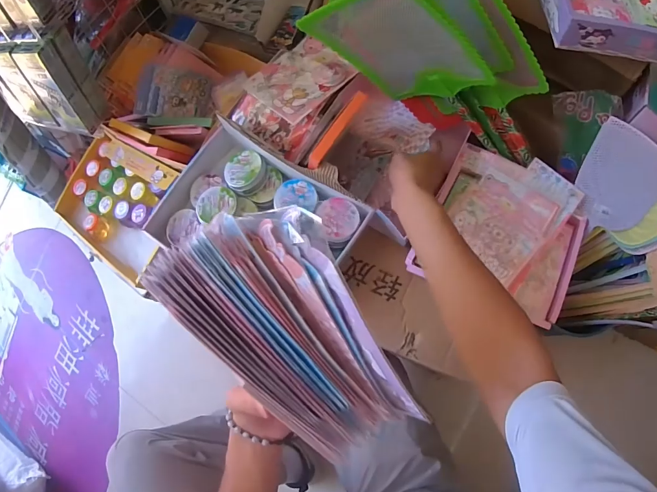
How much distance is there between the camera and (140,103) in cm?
65.4

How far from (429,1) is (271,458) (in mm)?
515

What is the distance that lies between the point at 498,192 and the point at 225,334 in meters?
0.493

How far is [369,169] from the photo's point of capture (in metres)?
0.633

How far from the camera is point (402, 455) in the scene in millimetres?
534

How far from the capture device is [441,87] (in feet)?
1.629

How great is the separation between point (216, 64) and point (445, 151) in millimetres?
492

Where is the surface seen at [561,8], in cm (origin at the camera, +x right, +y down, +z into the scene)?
(25.9, -27.8, 34.2)

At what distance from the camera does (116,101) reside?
724 millimetres

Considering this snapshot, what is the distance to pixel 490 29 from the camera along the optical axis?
1.317 ft

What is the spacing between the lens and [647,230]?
1.635 feet

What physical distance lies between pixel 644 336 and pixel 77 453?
5.409 ft

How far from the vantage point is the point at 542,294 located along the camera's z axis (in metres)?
0.564

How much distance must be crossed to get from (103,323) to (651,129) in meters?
1.293

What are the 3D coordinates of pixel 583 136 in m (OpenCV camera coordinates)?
(0.400, -0.178, 0.522)

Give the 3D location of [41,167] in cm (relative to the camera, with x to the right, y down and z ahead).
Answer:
(-75.9, -19.8, 82.8)

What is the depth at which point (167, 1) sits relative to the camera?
71.2 cm
